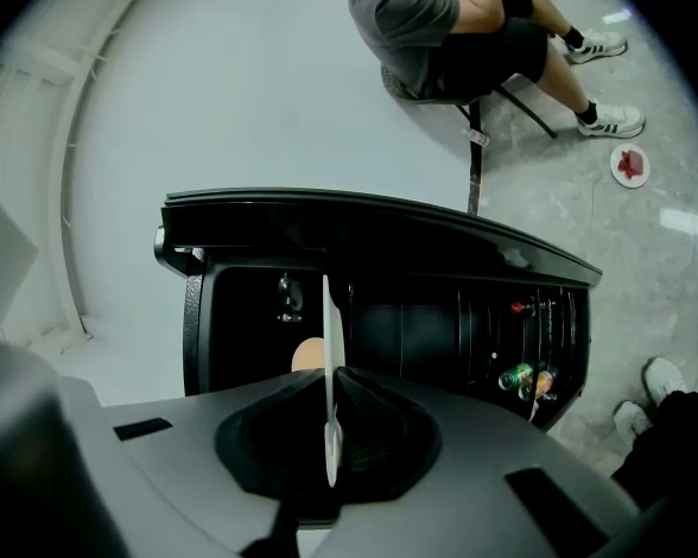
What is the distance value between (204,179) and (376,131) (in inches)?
29.71

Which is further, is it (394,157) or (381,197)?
(394,157)

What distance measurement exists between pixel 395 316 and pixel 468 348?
11.35 inches

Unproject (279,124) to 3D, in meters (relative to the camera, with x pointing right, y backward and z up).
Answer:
(-0.267, -0.553, 0.621)

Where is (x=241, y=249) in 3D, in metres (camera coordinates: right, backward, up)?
(-0.101, -0.151, 0.028)

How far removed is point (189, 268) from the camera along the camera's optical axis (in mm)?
143

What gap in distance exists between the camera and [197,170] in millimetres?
529

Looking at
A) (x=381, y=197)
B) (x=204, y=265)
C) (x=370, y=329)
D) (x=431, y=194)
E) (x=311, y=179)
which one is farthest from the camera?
(x=431, y=194)

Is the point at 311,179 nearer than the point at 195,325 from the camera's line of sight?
No

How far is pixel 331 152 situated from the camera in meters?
0.64

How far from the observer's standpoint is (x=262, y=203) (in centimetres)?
11.0

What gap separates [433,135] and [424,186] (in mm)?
285

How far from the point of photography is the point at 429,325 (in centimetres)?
51.0

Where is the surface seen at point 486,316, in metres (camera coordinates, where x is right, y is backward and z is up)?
(0.507, -0.570, -0.136)

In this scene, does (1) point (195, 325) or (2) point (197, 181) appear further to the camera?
(2) point (197, 181)

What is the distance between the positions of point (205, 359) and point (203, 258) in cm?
10.1

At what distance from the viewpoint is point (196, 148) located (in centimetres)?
49.9

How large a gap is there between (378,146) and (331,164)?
224mm

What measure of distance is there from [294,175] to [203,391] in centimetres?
72.8

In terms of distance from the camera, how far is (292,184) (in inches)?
25.06

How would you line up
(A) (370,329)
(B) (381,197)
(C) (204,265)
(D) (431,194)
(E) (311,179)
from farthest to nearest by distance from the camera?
(D) (431,194), (E) (311,179), (A) (370,329), (C) (204,265), (B) (381,197)

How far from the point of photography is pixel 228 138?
1.714 ft

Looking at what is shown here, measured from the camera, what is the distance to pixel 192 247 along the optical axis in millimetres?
135
